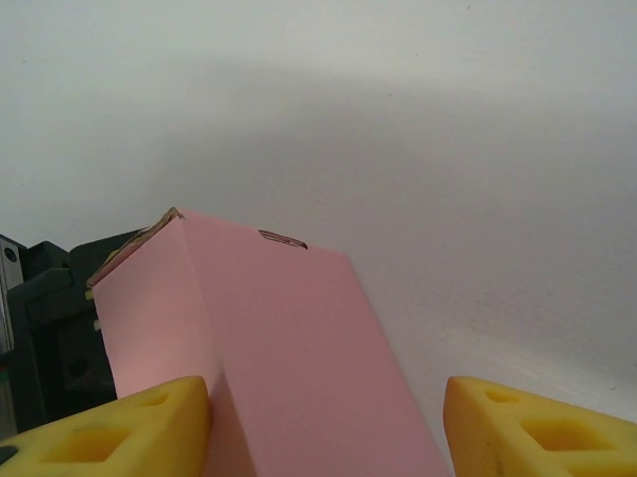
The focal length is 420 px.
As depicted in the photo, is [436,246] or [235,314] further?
[436,246]

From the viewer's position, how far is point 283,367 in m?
0.107

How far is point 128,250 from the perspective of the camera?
0.118m

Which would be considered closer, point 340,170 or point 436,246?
point 436,246

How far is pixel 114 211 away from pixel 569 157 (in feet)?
0.859

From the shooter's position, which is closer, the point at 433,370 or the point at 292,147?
the point at 433,370

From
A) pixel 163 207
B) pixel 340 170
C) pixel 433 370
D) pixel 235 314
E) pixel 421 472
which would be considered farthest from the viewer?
pixel 163 207

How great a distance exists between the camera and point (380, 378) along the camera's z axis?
0.147m

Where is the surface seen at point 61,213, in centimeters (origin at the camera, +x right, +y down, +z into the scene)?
(-18.8, -1.9, 30.4)

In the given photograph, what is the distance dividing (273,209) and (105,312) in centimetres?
11.3

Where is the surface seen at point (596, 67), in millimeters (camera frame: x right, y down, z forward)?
(112, -69, 165)

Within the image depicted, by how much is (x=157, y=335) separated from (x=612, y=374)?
0.148m

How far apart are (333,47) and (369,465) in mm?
202

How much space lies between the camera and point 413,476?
12.8 cm

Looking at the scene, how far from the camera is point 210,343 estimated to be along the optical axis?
0.313 feet

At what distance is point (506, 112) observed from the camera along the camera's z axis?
6.94 inches

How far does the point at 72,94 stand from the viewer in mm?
333

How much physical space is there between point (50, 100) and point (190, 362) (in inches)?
13.67

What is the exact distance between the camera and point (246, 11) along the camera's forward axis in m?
0.263

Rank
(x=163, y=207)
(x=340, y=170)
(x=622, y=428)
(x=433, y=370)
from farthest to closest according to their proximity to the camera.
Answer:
(x=163, y=207) → (x=340, y=170) → (x=433, y=370) → (x=622, y=428)

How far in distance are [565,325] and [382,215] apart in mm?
85

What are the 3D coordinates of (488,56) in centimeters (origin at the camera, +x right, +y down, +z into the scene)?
(7.7, -8.2, 18.5)

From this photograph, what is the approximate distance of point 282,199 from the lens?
21.8 centimetres
